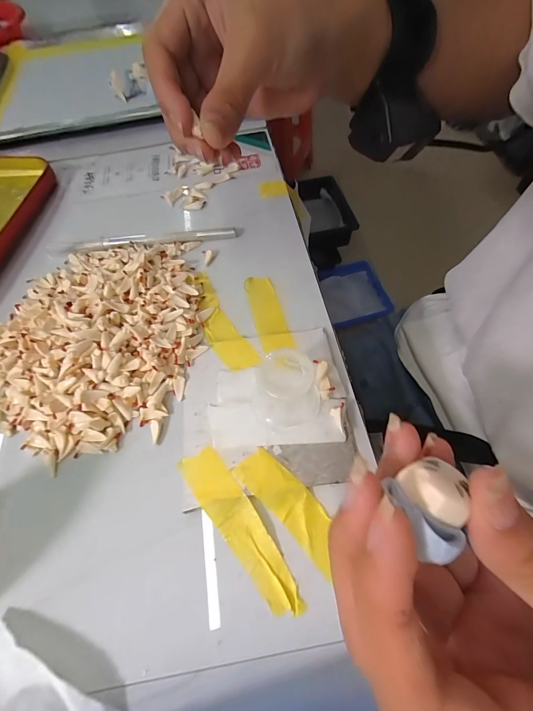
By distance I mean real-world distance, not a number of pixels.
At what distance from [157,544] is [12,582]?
6.7cm

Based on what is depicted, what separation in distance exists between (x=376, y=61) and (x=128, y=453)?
28.3 cm

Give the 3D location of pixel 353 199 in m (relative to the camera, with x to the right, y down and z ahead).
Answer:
(0.333, -0.597, 1.244)

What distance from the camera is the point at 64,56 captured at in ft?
1.464

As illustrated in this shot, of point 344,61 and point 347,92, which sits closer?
point 344,61

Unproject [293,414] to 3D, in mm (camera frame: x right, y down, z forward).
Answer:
(14, 31, 173)

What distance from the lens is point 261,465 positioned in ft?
0.545

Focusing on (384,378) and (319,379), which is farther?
(384,378)

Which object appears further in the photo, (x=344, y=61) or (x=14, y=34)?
(x=14, y=34)

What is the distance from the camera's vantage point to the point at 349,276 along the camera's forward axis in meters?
1.148

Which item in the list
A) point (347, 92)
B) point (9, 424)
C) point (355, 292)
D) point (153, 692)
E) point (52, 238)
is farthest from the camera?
point (355, 292)

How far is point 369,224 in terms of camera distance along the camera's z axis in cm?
128.6

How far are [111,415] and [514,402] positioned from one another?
10.19 inches

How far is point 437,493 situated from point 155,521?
136 millimetres

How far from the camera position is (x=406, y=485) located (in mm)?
96

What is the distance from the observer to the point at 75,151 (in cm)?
32.5

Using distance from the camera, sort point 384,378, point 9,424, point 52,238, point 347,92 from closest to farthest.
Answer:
point 9,424 → point 347,92 → point 52,238 → point 384,378

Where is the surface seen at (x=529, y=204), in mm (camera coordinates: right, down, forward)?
(179, -103, 220)

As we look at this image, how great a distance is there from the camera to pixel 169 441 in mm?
179

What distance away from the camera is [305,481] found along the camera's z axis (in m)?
0.162

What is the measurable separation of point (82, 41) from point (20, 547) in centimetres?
60.6

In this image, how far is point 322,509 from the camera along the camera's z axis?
0.517 feet

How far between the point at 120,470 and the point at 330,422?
11.6 centimetres
